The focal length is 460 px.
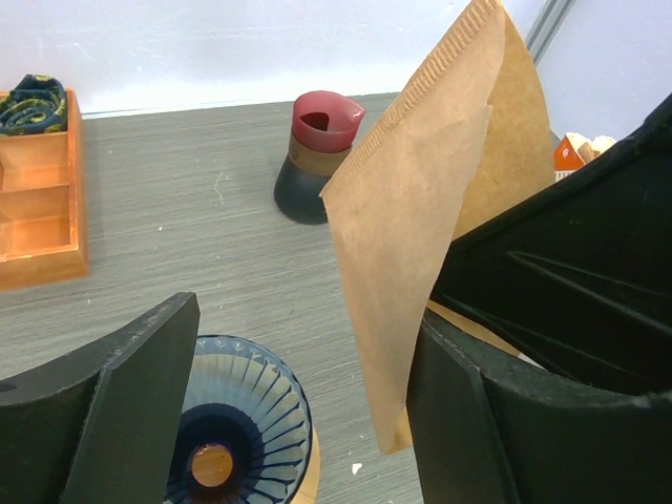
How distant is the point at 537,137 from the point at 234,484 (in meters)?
0.230

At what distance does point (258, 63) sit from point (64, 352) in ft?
1.540

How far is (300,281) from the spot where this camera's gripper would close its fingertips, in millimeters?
345

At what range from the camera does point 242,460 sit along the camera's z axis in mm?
255

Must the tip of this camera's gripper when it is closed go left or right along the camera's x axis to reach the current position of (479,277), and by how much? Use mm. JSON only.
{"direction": "right", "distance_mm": 56}

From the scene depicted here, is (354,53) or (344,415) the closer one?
(344,415)

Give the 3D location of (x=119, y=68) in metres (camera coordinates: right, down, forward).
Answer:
(-0.288, -0.243, 0.578)

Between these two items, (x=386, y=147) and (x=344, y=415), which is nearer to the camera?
(x=386, y=147)

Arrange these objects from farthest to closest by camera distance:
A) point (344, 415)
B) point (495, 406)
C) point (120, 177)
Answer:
point (120, 177)
point (344, 415)
point (495, 406)

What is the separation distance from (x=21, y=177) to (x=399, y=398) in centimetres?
54.6

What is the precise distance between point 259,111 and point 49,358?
0.433m

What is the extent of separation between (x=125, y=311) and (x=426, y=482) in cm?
39.0

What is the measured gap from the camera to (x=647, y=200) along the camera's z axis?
0.100m

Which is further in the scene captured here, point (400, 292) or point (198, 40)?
point (198, 40)

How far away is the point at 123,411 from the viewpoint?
0.086m

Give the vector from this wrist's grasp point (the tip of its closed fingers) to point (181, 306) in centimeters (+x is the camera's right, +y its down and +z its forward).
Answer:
(-3.1, -0.3, -2.0)

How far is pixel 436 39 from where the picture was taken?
743 mm

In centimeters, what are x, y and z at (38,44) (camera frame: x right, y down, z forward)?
(-36.0, -25.1, 51.8)

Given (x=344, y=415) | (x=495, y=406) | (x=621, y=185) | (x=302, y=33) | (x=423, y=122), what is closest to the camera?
(x=495, y=406)

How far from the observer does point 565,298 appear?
0.117m

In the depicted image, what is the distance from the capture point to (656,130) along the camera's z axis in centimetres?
9.1

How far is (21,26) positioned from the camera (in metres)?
0.498

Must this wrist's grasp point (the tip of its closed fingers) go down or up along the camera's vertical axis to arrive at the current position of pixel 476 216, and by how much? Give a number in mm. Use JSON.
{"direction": "up", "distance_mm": 29}

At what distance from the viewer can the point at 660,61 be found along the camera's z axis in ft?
2.163

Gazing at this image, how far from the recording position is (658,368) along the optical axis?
4.09 inches

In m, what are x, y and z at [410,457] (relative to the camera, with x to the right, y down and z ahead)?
(0.064, 0.180, 0.402)

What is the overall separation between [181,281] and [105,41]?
13.10 inches
